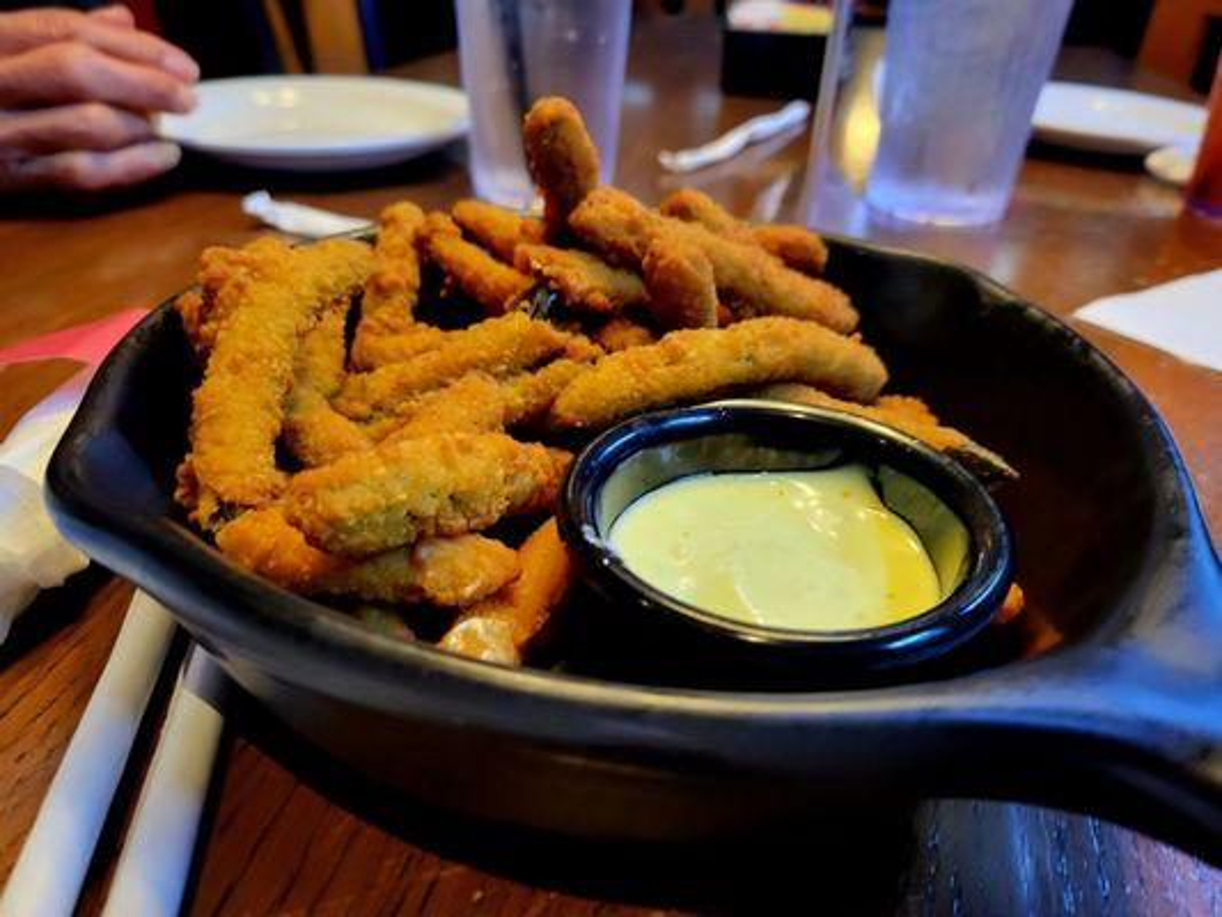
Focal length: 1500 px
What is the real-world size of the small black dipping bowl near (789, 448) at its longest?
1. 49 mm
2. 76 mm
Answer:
2
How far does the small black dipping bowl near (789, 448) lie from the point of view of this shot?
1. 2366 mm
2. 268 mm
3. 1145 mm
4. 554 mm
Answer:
2
